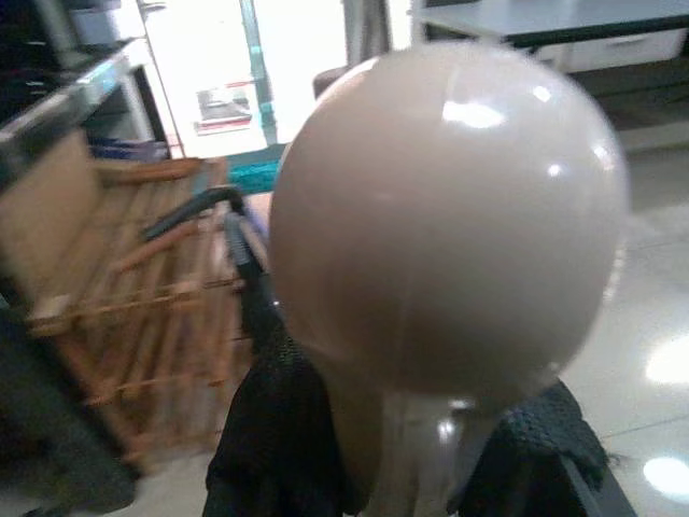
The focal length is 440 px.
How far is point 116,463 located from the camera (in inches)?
31.86

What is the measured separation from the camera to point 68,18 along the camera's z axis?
0.97m

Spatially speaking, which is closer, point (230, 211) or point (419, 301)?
point (419, 301)

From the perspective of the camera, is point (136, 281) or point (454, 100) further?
point (136, 281)

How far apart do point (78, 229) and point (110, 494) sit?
51.7cm

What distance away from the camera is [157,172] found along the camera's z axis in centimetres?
100.4

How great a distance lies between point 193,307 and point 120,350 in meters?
0.28

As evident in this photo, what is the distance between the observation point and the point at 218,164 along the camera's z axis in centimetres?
105.7

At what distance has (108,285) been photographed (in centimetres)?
69.3

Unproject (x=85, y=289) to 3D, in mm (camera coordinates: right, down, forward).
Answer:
(-415, 49, 703)

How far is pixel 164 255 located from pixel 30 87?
18.32 inches

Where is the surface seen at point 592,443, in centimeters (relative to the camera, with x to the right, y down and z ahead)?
(3.5, 2.6, 6.2)

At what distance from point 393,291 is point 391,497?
0.101 ft

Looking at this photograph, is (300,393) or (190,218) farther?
(190,218)

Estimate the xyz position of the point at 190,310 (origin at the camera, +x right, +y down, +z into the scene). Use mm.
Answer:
(-233, 78, 660)

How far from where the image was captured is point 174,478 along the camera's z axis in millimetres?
879

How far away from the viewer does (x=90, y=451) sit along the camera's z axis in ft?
2.53

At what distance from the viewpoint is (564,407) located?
64 millimetres

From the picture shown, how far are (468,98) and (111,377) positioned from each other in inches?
34.59

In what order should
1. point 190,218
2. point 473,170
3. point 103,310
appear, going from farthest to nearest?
point 190,218
point 103,310
point 473,170

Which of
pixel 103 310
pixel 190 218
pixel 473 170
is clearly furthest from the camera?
pixel 190 218

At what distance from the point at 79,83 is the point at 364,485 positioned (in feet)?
3.70

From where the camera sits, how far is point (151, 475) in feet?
2.92
